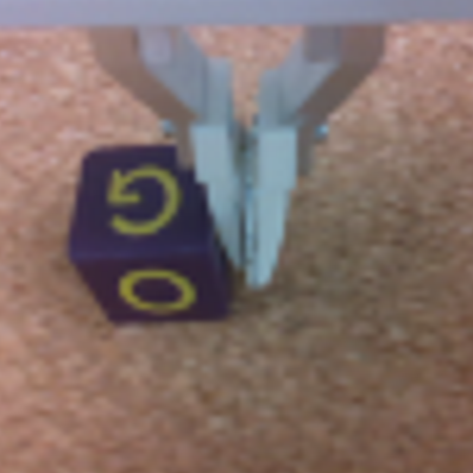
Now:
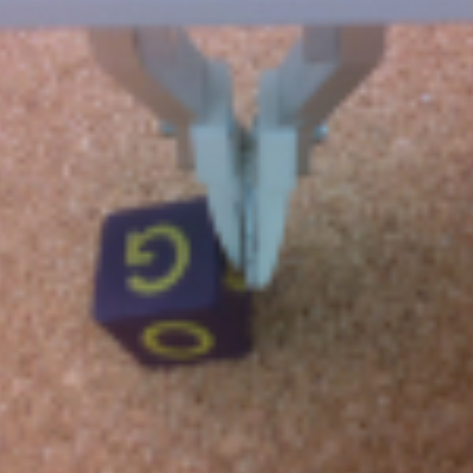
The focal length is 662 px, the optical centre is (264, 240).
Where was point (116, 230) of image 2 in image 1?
moved
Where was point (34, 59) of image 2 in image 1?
out of view
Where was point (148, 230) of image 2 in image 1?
moved
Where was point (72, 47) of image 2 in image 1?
out of view
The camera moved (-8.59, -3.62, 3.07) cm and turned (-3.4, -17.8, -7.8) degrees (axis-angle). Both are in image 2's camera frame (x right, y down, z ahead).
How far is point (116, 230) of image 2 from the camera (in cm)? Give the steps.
Match in image 1: it moved, so can't triangulate
Depth ≈ 18.3 cm
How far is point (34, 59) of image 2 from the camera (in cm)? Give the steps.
Match in image 1: out of view, so can't triangulate
Depth ≈ 28.6 cm
